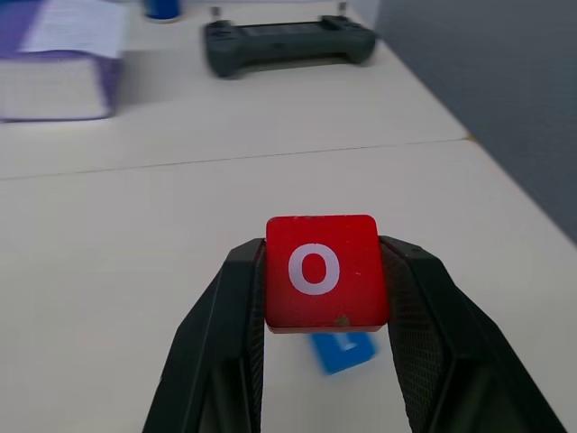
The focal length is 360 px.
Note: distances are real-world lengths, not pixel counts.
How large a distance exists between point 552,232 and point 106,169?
0.385 metres

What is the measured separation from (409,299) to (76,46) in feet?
1.254

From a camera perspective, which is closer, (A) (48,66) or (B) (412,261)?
(B) (412,261)

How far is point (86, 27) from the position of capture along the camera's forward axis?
0.359 meters

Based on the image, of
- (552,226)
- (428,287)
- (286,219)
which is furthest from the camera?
(552,226)

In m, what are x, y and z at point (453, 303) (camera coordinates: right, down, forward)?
(0.031, 0.016, 0.065)

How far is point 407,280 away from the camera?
0.247 ft

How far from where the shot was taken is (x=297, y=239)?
9.4 cm

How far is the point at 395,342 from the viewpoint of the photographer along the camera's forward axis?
0.084 meters

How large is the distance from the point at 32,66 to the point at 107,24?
0.092 m

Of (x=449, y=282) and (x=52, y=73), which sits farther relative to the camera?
(x=52, y=73)

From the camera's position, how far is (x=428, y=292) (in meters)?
0.068

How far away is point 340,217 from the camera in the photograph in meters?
0.096

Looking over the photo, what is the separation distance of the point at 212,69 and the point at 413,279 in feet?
1.365

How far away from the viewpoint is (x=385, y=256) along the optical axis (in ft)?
0.301

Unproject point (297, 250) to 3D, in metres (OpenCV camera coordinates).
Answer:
(0.003, 0.009, 0.093)

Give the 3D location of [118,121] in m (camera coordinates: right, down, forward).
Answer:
(-0.169, -0.097, 0.360)

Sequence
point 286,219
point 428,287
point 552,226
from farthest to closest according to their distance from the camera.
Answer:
point 552,226 → point 286,219 → point 428,287

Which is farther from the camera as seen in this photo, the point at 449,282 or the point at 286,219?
the point at 286,219

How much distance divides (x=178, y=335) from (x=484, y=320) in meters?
0.055

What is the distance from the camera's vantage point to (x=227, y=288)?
71 millimetres

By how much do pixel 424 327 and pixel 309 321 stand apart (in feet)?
0.098

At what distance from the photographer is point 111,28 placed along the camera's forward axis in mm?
365
